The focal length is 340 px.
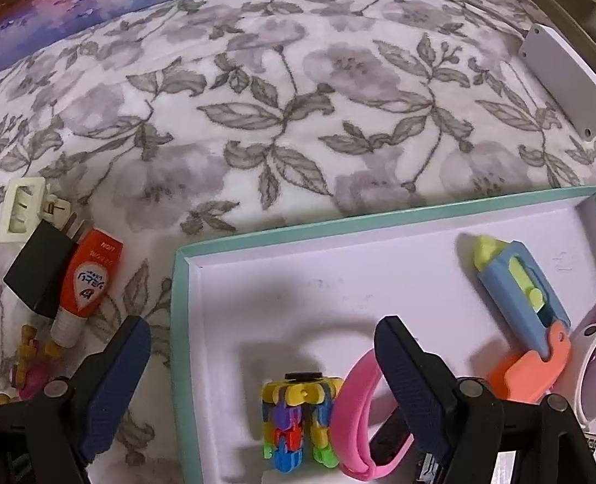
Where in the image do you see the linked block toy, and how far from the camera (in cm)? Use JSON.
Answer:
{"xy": [300, 425], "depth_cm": 12.4}

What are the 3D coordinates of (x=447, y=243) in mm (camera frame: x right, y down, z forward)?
(87, 1, 182)

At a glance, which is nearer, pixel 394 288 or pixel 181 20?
pixel 394 288

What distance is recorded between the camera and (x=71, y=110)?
0.695 ft

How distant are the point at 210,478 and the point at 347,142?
0.692 ft

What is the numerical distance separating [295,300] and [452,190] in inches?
4.72

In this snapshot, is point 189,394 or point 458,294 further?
point 458,294

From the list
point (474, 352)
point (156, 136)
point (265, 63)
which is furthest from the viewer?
point (265, 63)

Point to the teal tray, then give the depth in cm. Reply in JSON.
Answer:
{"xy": [185, 348], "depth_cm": 14.7}

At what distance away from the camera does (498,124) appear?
21.5 cm

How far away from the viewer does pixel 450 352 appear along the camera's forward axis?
0.162 meters

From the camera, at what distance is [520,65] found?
0.240 meters

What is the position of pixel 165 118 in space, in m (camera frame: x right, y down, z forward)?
(-0.095, -0.090, 0.218)

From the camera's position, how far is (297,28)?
24.4 cm

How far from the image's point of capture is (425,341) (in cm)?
16.5

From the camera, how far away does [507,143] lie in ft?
0.687

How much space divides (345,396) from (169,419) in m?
0.099

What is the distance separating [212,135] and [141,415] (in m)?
0.180

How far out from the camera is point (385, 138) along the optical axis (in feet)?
0.684
